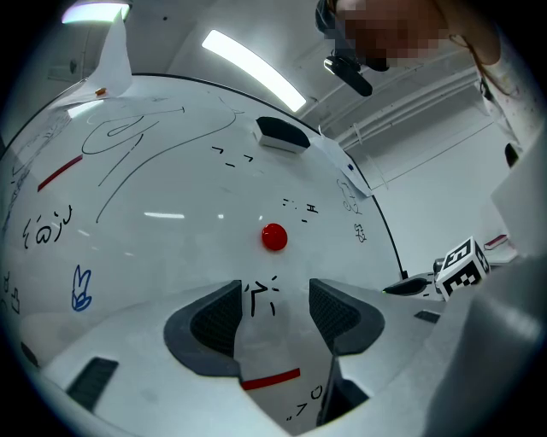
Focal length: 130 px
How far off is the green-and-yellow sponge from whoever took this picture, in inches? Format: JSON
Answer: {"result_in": null}
How far does the spot at x=161, y=282 lie from the point of view of this shot, in inches? Format: JSON
Answer: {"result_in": 2.9}
Determine the distance from the spot at x=362, y=152 to the red magnet at x=274, y=238. (Unit: inches) Format: JSON
Answer: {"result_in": 100.1}
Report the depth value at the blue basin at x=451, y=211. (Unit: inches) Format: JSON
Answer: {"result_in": null}
So how far away from us is the spot at x=334, y=132 in this picture, in inches? Format: JSON
Answer: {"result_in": 78.5}
Locate an eraser with one point. Format: JSON
Answer: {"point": [281, 133]}
